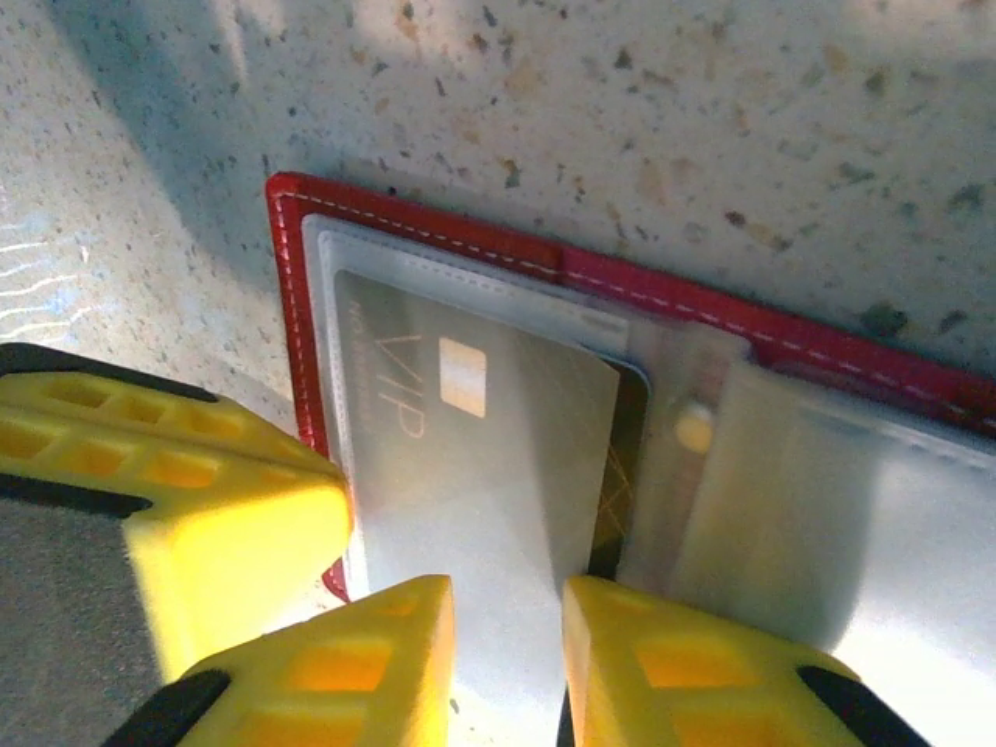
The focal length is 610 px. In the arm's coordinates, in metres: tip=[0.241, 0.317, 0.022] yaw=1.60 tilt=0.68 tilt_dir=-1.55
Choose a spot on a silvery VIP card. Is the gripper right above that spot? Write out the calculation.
Silvery VIP card: at (452, 467)
Spot straight below the gripper: (534, 581)
Offset right in the picture: about -0.016 m
Offset up in the picture: about 0.015 m
Picture right, in the arm's axes = (cos(yaw), sin(yaw)) = (cos(1.60), sin(1.60)) = (-0.029, 1.000)
Picture up, in the arm's axes = (-sin(yaw), cos(yaw)) = (-1.000, -0.029)
Move = offset right * picture right + offset up * picture up = -0.016 * (-0.029, 1.000) + 0.015 * (-1.000, -0.029) = (-0.015, -0.016) m
New position = tip + move = (0.241, 0.317) + (-0.015, -0.016) = (0.226, 0.301) m
Length of the move = sqrt((-0.015)^2 + (-0.016)^2) = 0.022 m
Lined up (within 0.02 m)? 0.022 >= 0.02, so no
